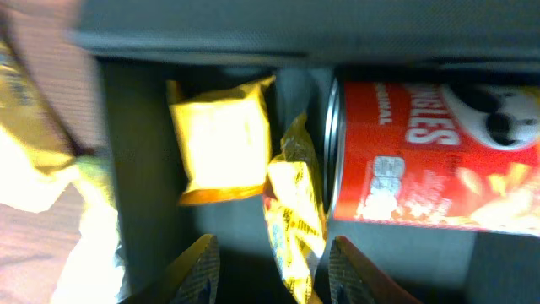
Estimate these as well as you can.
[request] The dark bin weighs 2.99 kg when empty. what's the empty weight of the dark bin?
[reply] 2.99 kg
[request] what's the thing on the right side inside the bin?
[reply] red Pringles can
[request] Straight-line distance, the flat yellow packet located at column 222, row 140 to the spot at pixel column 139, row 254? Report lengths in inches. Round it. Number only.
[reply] 3
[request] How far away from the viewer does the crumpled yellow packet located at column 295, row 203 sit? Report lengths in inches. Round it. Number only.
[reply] 6
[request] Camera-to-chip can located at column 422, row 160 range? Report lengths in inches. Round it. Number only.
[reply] 4
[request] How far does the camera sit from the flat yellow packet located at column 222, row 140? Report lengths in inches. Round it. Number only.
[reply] 6
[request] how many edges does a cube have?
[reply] 12
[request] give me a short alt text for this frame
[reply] Gripper over a dark bin of snacks
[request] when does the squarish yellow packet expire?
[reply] can't tell from the photo
